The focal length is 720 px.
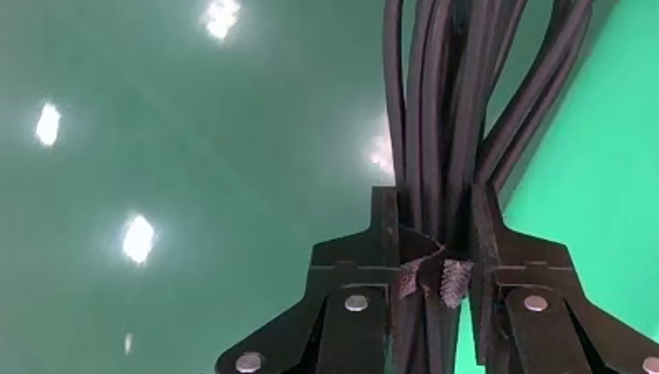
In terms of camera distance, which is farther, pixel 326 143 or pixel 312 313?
pixel 326 143

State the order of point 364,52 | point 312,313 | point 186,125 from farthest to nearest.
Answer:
point 186,125 > point 364,52 > point 312,313

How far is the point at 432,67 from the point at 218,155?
1.445ft

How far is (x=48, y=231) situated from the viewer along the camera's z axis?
0.761 metres

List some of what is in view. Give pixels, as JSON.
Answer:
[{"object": "cable", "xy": [487, 24]}]

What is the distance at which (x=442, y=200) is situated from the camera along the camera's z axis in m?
0.163

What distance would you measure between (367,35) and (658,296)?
24.4cm

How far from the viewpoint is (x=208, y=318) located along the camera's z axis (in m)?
0.599

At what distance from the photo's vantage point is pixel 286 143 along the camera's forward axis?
0.536 meters

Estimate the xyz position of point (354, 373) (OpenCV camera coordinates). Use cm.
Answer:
(0.4, 2.7, 10.4)

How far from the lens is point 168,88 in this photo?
2.063 ft

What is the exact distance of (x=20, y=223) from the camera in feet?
2.643

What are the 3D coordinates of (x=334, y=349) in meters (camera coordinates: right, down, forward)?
(0.001, 0.025, 0.110)

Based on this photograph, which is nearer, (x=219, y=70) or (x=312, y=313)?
(x=312, y=313)

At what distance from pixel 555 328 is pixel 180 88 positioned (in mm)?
540

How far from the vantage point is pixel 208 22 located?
58.9cm

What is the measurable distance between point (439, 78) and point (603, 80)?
278 mm

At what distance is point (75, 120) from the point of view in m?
0.727
